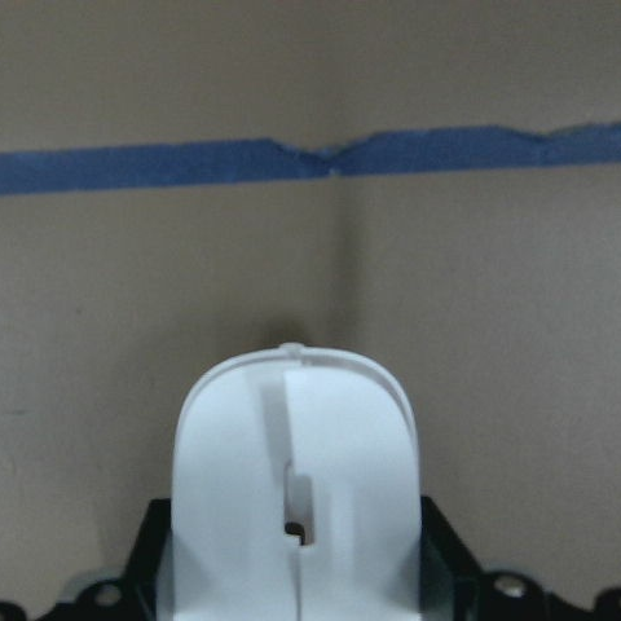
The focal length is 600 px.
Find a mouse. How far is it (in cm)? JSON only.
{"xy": [294, 480], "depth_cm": 14.0}
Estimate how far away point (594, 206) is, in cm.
14.6
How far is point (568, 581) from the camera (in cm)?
17.1
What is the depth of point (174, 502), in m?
0.142
